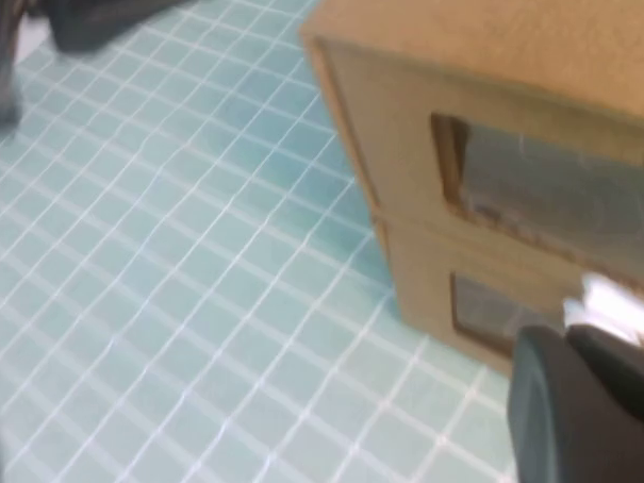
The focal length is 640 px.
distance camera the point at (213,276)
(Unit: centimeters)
58.6
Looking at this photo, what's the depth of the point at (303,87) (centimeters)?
68.7
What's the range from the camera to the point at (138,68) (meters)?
0.794
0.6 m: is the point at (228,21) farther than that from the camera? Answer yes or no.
Yes
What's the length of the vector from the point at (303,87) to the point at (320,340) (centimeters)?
29.7
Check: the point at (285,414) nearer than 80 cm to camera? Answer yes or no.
Yes
